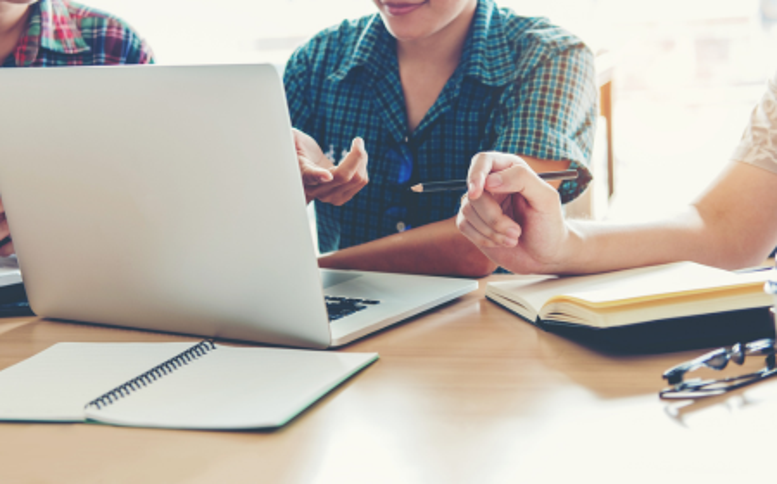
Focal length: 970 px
Operator: For this image, determine the depth of the spiral binding. Answer in metres.
Robot: Depth: 0.700 metres.
Operator: Depth reading at the white notebook page at (235, 389), in metres?
Robot: I'd estimate 0.666 metres.
Operator: What's the z-distance of the pen from the camera, in metres?
Robot: Around 0.831 metres.
Operator: Looking at this photo, what's the depth of the laptop keyboard, in metres?
Robot: It's about 0.829 metres away.
Operator: what is distance of the spot at pixel (530, 237) to the camera
Answer in metres.
Robot: 0.830 metres.
